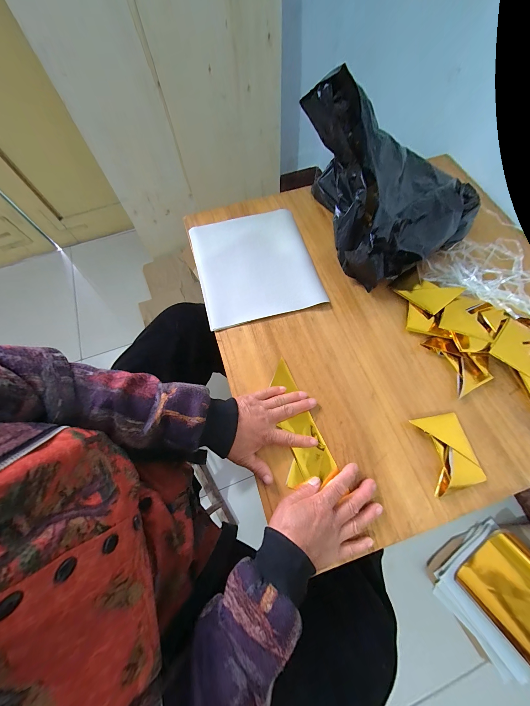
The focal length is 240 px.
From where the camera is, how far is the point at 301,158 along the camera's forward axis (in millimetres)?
1061

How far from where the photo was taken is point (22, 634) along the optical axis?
5.36 inches

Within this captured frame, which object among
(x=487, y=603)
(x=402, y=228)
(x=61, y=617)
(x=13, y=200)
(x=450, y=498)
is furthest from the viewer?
(x=13, y=200)

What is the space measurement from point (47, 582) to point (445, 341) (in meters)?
0.54

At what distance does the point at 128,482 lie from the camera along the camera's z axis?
0.24 meters

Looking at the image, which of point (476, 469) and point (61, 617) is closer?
point (61, 617)

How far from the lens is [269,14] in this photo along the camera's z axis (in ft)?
2.22

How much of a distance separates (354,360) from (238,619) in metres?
0.34

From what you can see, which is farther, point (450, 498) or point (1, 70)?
point (1, 70)

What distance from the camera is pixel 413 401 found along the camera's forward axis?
1.251 ft

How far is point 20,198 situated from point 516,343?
144.3 centimetres

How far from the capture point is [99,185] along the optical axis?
903 millimetres

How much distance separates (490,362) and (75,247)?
54.55 inches

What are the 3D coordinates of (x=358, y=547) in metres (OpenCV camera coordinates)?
(0.117, 0.242, 0.302)

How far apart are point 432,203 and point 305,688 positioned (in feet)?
2.40

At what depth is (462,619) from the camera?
0.61m

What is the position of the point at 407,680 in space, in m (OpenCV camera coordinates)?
(0.351, 0.805, 0.597)

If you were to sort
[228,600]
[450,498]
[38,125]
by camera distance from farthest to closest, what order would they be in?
[38,125], [450,498], [228,600]

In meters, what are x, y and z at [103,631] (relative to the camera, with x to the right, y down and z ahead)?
(-0.109, 0.187, 0.163)

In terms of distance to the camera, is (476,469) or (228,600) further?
(476,469)

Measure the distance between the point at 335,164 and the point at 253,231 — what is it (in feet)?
0.68

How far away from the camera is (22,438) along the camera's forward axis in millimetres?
181

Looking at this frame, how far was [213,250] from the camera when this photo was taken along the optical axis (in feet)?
1.62
